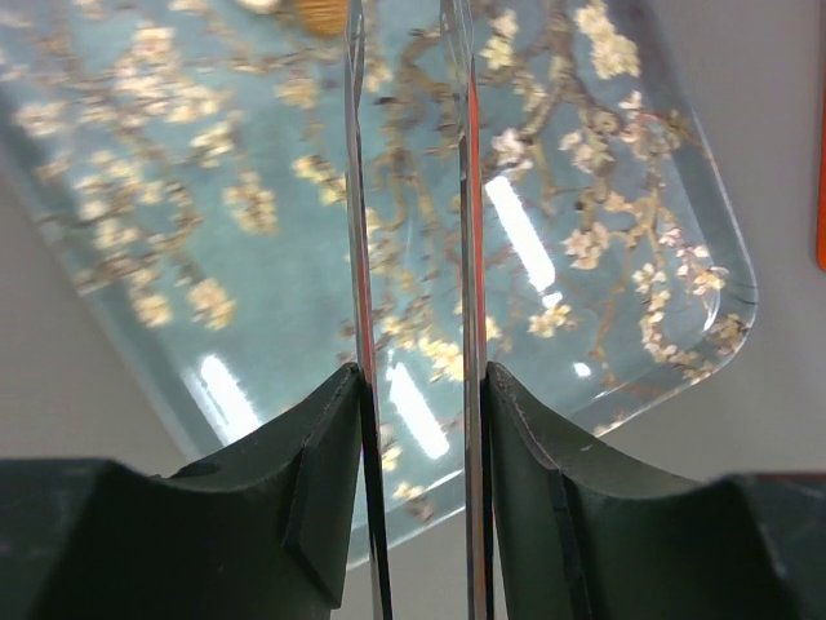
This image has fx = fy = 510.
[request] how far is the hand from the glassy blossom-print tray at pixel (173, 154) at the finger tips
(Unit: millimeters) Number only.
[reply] 181
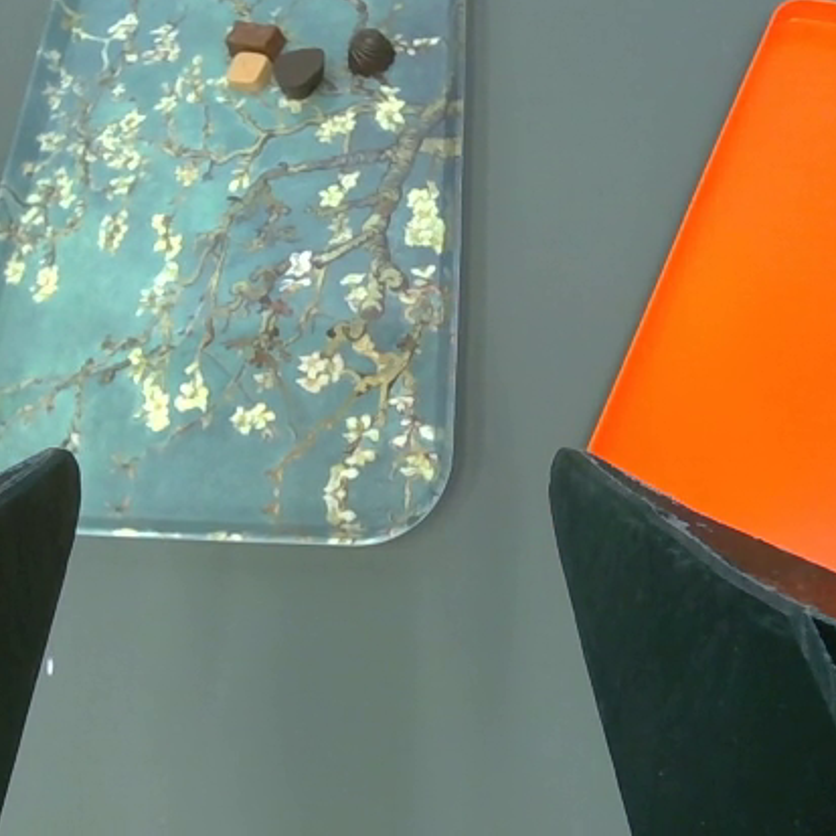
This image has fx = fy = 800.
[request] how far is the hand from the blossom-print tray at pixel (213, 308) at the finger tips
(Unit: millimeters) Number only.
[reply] 324
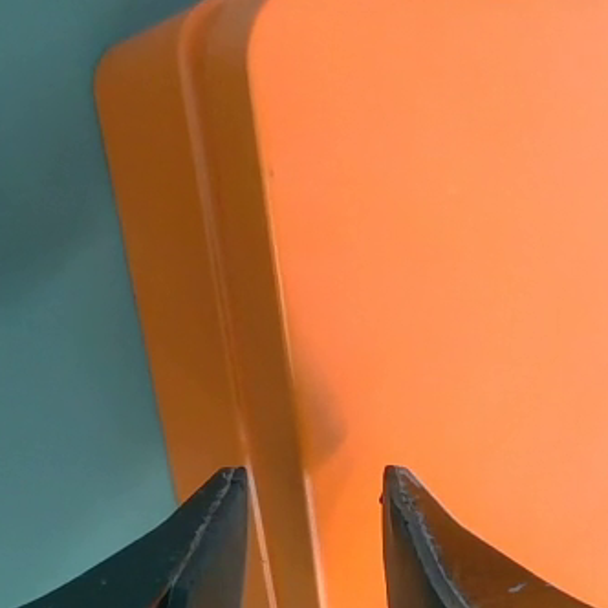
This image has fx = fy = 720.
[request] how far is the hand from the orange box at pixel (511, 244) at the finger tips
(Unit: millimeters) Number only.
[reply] 88
